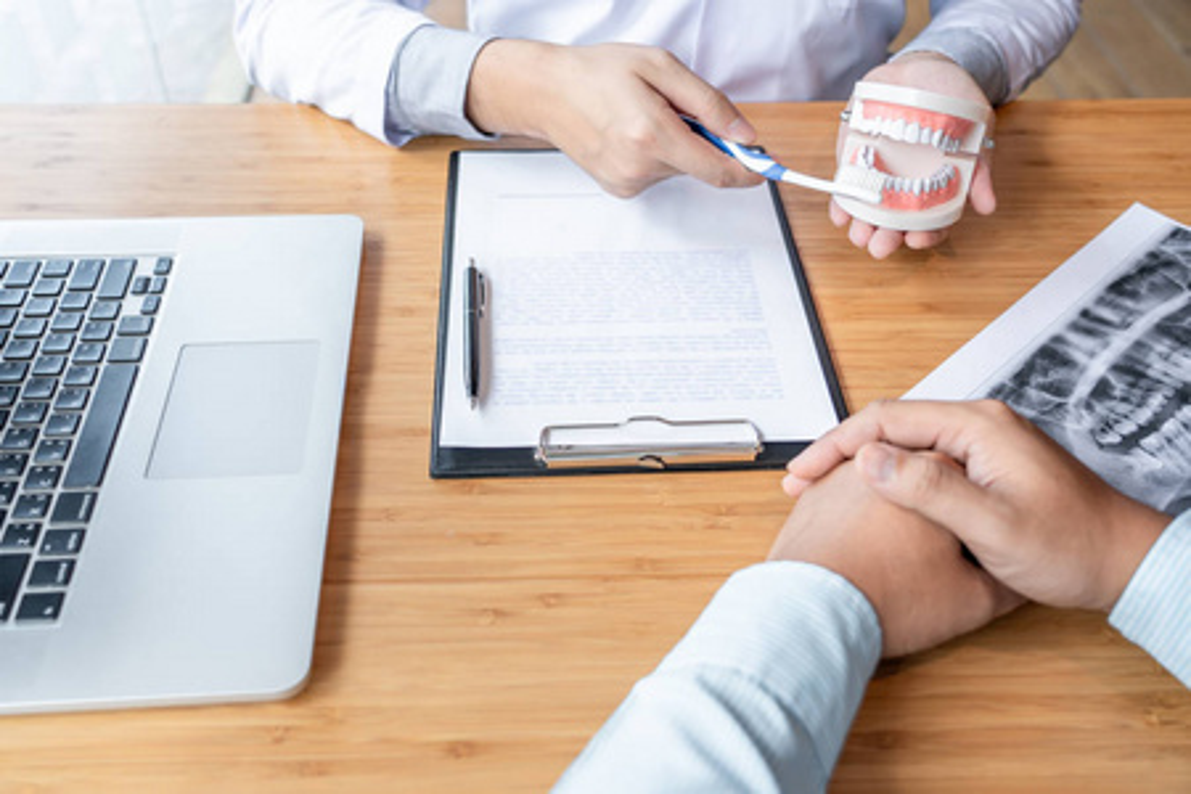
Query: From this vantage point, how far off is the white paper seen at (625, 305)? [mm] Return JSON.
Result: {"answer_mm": 862}
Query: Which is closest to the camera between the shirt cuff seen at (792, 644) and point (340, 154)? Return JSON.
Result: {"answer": "shirt cuff seen at (792, 644)"}
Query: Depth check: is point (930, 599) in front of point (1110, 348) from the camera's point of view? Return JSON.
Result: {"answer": true}
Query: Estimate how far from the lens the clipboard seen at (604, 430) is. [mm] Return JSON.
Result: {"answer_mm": 793}
